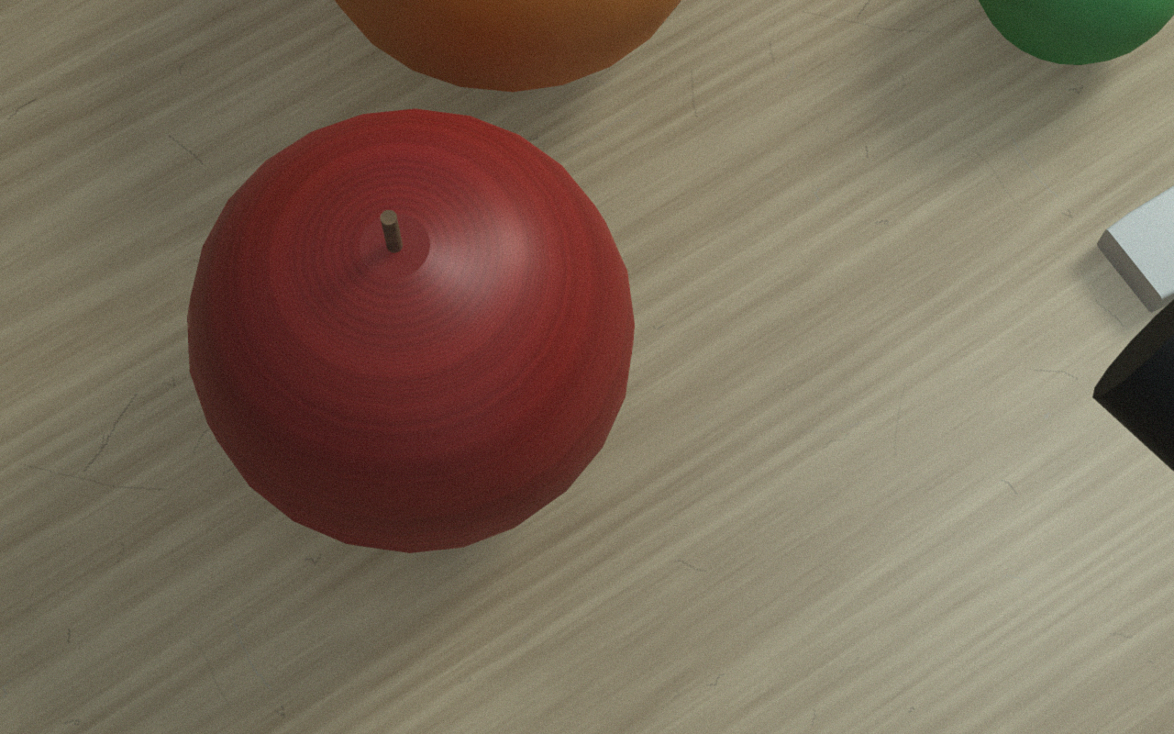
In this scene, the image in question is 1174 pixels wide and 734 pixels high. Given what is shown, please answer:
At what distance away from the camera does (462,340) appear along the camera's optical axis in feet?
0.940

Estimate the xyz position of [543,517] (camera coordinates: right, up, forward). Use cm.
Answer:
(-0.8, -2.8, 34.7)

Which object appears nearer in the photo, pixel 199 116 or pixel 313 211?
pixel 313 211

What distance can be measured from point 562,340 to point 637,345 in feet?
0.216

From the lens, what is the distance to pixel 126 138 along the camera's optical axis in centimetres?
37.5

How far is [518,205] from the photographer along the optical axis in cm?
29.7

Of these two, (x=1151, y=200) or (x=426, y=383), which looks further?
(x=1151, y=200)

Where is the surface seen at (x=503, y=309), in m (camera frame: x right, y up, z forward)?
(-0.013, 0.009, 0.289)

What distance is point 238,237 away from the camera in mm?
299

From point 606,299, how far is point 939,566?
0.088 m

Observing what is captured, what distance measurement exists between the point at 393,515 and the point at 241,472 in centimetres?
2.9

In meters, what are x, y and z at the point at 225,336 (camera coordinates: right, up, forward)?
(-0.058, 0.005, 0.296)

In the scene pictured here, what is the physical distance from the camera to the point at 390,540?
30.7 cm

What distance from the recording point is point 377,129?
0.995ft

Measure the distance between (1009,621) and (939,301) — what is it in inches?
2.53

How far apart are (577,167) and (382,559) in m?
0.089

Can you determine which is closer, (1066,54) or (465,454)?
(465,454)

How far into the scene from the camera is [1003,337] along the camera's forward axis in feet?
1.181

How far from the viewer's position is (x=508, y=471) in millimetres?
297

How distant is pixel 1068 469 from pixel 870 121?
8.1 cm

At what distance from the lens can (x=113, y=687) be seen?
1.098ft
